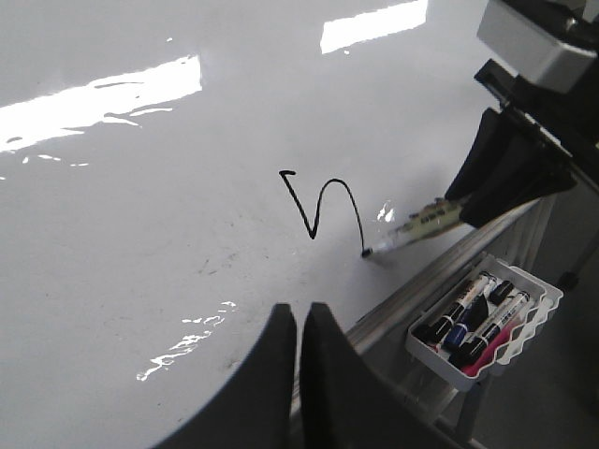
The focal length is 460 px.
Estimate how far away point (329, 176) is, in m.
0.367
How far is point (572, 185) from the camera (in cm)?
29.7
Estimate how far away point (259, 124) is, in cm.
34.7
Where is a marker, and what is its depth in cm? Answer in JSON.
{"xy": [440, 217], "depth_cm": 33.5}
